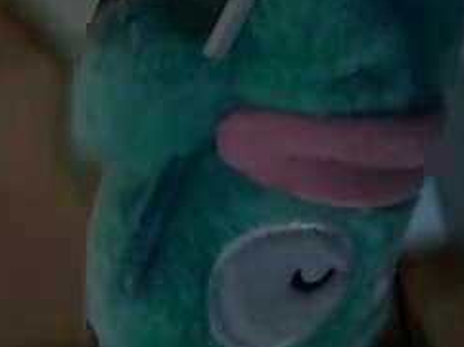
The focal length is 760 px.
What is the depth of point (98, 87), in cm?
9.7
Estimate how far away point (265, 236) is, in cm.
10.7
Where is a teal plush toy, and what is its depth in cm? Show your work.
Position in the image: (267, 163)
Opposite edges: (74, 92), (416, 191)
Apparent span = √((416 − 74)² + (191 − 92)²) = 356 px
Physical span ≈ 5.0 cm
Distance from the camera = focal length × physical span / apparent span = 760 × 5.0 / 356 = 10.7 cm
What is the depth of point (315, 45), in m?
0.095
